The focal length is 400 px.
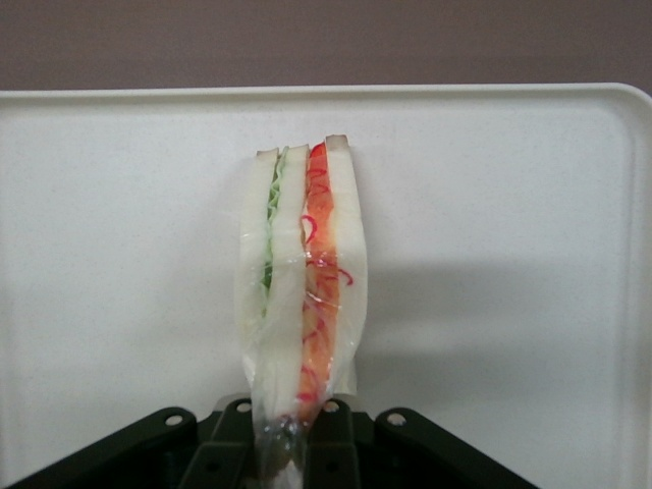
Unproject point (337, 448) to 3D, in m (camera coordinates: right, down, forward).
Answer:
(0.002, 0.047, 0.092)

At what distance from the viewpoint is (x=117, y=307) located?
21.7 centimetres

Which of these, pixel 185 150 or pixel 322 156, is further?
pixel 185 150

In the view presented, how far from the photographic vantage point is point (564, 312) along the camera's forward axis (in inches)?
8.88

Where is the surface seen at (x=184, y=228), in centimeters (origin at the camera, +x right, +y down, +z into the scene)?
(-7.8, -1.1, 21.5)

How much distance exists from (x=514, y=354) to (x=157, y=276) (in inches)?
8.14

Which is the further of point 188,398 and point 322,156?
point 188,398

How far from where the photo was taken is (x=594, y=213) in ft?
0.73

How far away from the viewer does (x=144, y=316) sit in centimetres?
21.8

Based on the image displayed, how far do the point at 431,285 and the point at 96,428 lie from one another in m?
0.21

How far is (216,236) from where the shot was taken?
216 millimetres

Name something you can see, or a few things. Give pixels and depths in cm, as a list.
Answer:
- sandwich [304,275]: 14.3 cm
- tray [122,255]: 21.5 cm

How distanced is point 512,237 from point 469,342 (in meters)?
0.06

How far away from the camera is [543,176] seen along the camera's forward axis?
0.718 feet

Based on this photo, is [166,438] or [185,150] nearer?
[166,438]

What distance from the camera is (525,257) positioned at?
22.2 centimetres

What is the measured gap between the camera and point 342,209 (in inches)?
6.43

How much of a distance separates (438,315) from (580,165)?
0.12 metres
